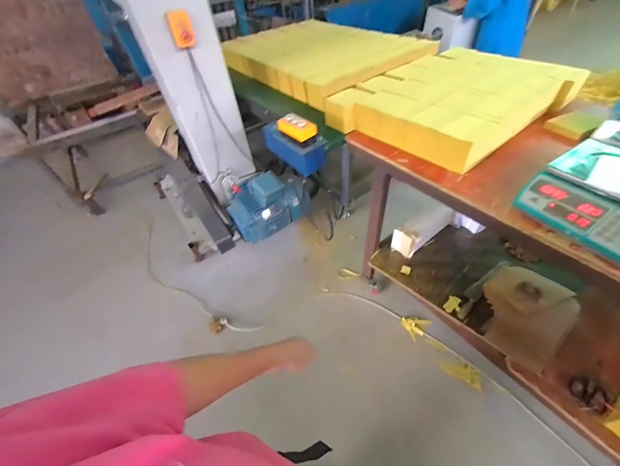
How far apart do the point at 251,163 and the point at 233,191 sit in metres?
0.237

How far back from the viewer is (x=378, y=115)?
0.939 metres

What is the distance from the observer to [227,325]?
1457 mm

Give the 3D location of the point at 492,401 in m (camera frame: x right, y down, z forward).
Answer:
(0.722, 0.667, 1.061)

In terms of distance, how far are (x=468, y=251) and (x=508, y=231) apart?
0.200 metres

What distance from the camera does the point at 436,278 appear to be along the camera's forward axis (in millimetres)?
1192

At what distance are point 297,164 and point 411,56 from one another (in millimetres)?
854

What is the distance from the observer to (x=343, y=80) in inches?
47.80

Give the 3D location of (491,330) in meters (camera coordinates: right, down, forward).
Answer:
(0.669, 0.359, 0.985)

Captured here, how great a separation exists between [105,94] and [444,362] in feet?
9.991

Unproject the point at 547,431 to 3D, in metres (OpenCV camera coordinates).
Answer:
(0.857, 0.713, 0.964)

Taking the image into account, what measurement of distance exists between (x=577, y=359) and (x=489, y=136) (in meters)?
0.821

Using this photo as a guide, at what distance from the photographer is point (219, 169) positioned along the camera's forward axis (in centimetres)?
149.4

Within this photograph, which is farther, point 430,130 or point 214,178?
point 214,178

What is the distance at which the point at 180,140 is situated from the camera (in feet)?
5.195

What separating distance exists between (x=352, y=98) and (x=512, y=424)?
54.01 inches

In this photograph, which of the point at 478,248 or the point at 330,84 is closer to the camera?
the point at 330,84

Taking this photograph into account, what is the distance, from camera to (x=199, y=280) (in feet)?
5.055

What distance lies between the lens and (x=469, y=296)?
3.643 ft

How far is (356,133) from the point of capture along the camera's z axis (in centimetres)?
104.7

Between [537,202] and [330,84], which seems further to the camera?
[330,84]

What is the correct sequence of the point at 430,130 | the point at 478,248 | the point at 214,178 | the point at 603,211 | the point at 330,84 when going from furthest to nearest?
the point at 214,178
the point at 478,248
the point at 330,84
the point at 430,130
the point at 603,211

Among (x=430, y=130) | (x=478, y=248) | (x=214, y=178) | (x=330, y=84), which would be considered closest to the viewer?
(x=430, y=130)
